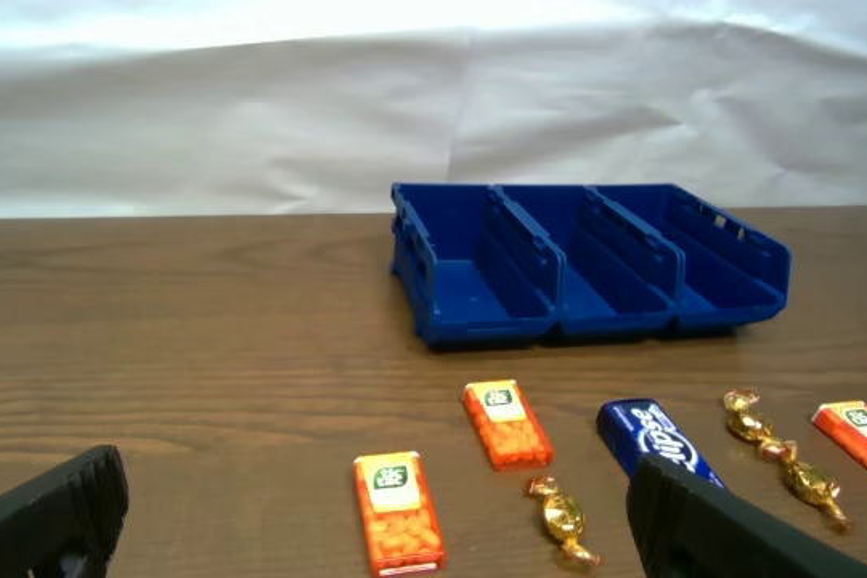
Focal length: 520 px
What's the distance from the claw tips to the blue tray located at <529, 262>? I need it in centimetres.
35.4
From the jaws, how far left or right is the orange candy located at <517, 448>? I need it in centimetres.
right 8.1
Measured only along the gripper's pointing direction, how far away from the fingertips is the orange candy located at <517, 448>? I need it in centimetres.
17.4
